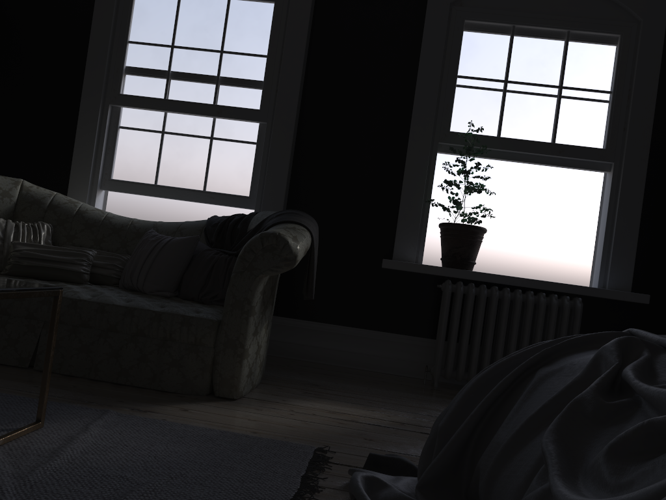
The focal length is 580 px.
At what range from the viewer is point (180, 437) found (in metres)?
2.38

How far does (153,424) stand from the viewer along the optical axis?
8.22ft

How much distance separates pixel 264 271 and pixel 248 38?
2.56 meters

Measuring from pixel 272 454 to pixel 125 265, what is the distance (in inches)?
84.4

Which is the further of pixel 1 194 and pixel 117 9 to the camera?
pixel 117 9

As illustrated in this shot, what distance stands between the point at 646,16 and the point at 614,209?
1513mm

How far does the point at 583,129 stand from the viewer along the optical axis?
4.55m

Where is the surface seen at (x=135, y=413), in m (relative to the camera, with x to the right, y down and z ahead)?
(-0.91, 0.70, 2.65)

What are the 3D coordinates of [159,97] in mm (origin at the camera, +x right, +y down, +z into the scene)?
(-1466, -1383, 4861)

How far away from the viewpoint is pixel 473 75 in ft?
15.2

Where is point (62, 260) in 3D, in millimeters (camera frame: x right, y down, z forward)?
(-1777, -5, 3783)

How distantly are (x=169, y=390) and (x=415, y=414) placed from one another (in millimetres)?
1420

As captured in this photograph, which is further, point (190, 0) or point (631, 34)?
point (190, 0)

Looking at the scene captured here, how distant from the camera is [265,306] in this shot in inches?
134

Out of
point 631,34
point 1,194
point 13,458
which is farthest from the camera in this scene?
point 631,34

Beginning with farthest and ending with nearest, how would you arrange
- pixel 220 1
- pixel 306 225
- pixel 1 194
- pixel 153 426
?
pixel 220 1 > pixel 1 194 > pixel 306 225 > pixel 153 426

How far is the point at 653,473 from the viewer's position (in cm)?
100

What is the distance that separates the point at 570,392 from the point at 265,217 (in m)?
2.70

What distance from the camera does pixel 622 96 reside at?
4502mm

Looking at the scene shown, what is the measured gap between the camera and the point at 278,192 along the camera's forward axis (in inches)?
185

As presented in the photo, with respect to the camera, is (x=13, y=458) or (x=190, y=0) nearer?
(x=13, y=458)

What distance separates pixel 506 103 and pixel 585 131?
0.65 m

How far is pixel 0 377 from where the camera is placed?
9.66 ft
